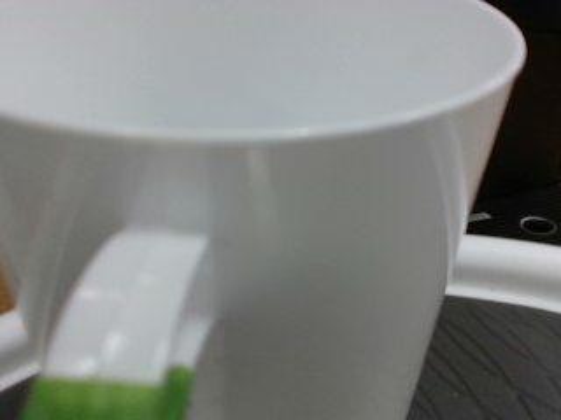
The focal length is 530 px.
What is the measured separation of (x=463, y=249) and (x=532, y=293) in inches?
0.81

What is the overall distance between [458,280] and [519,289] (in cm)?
1.5

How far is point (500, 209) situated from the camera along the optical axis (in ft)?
1.52

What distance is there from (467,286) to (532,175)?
1.212 ft

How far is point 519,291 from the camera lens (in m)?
0.14

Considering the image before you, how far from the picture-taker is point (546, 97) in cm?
43.4

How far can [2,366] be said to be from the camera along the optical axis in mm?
129

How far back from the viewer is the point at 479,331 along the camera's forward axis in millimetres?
141

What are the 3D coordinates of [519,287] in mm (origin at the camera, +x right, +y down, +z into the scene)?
(61, 21, 143)

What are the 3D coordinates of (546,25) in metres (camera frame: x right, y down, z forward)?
(0.156, -0.112, 0.328)

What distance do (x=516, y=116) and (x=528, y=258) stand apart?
328 millimetres

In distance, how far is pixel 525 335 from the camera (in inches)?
5.44

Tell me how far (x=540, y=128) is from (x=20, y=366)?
43.3cm

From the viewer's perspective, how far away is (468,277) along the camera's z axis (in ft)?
0.48

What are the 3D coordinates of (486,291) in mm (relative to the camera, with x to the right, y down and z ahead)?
(53, 22, 146)

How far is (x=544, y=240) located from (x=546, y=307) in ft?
1.01

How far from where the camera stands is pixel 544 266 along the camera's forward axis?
5.67 inches

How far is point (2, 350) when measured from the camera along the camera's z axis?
5.12 inches
